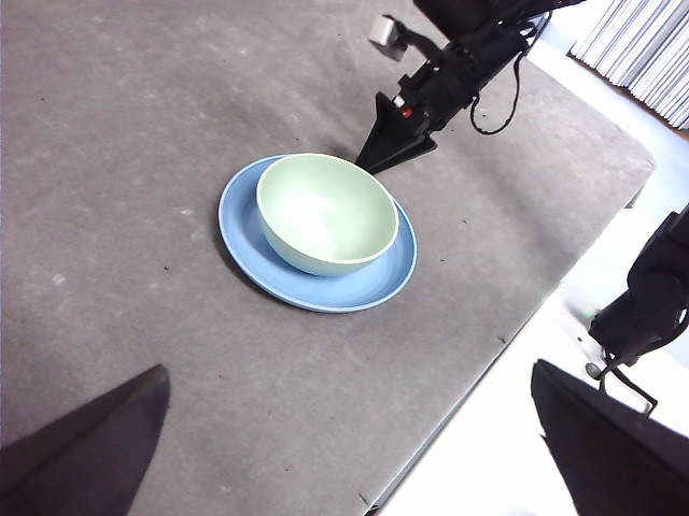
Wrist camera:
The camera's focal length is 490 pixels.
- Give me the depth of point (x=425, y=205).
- It's roughly 59.4 cm from the lens.
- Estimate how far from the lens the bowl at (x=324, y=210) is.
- That's 52.2 cm.
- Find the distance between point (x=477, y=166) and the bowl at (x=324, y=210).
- It's about 27.1 cm.
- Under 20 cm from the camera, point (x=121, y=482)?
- yes
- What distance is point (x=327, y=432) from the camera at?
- It's 38.2 cm away.
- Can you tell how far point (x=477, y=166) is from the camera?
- Somewhere near 68.3 cm.
